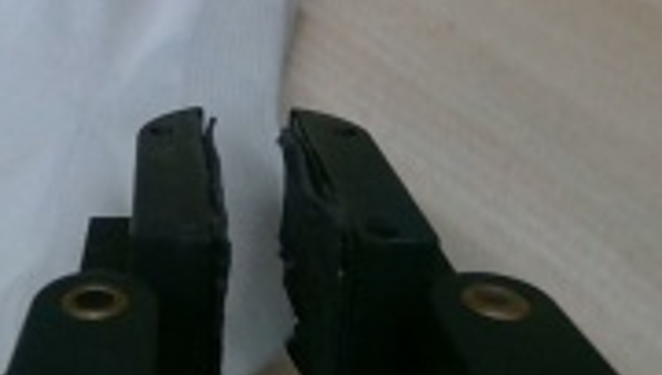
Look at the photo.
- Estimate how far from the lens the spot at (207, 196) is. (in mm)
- About 80 millimetres.
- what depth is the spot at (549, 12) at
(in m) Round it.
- About 0.15 metres.
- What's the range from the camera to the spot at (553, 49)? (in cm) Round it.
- About 15 centimetres.
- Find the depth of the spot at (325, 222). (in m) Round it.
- About 0.08 metres.
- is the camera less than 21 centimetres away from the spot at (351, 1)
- Yes.
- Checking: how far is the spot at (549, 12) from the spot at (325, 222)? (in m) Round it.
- About 0.09 metres.
